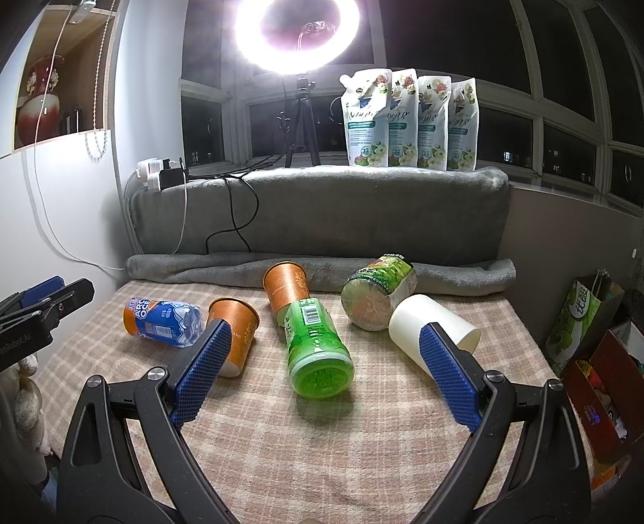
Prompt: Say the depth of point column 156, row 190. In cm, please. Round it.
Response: Roughly 45 centimetres.

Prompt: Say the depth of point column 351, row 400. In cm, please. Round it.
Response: Roughly 23 centimetres.

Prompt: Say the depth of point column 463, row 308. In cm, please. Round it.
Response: Roughly 35 centimetres.

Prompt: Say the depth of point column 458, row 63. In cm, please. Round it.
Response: Roughly 80 centimetres.

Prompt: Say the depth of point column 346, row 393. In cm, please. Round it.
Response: Roughly 24 centimetres.

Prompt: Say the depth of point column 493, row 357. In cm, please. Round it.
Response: Roughly 25 centimetres.

